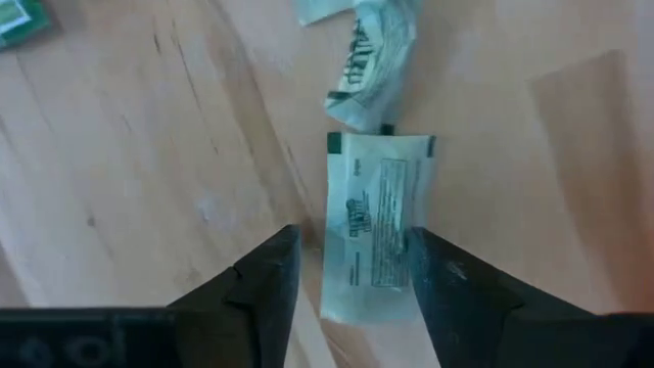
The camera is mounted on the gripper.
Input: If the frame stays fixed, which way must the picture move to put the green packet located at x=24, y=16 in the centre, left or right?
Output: right
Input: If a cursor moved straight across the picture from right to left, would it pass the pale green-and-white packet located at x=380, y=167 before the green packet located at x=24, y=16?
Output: yes
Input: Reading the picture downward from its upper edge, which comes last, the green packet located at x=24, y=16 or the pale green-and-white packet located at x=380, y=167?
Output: the pale green-and-white packet
